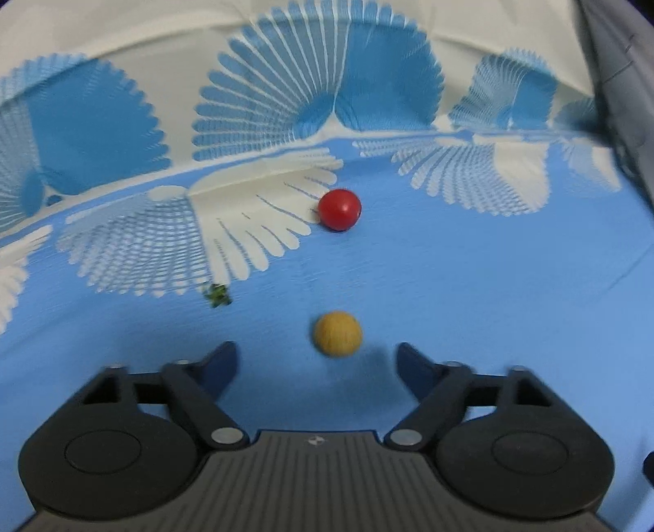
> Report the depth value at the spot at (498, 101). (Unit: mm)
316 mm
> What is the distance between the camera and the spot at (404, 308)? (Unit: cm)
18.8 cm
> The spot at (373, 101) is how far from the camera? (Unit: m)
0.273 m
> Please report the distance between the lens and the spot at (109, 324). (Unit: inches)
6.7 in
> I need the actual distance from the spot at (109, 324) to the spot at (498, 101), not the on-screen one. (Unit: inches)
19.7 in
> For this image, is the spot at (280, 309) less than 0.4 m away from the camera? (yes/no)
yes
